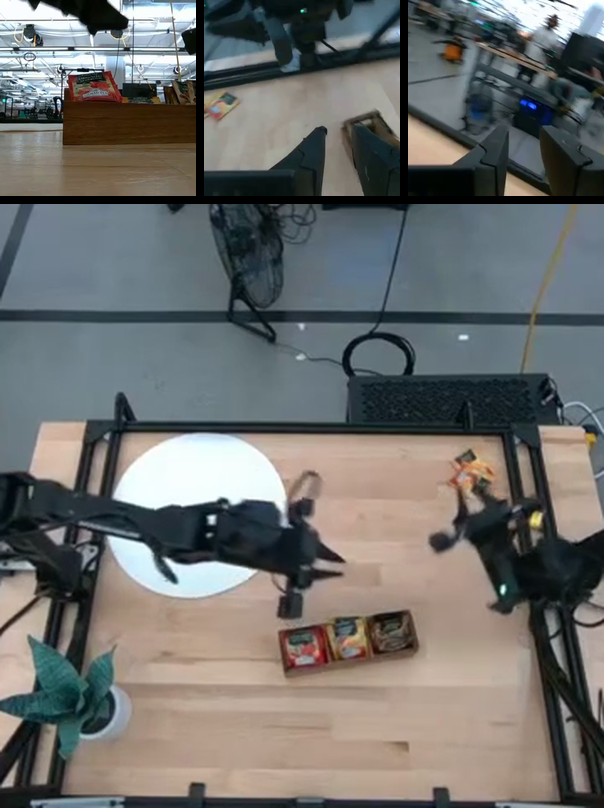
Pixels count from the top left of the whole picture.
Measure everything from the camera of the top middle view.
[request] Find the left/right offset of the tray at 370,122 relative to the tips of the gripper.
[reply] 2.9 inches to the right, more or less.
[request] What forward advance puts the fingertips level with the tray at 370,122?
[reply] About 6.6 inches along the axis.
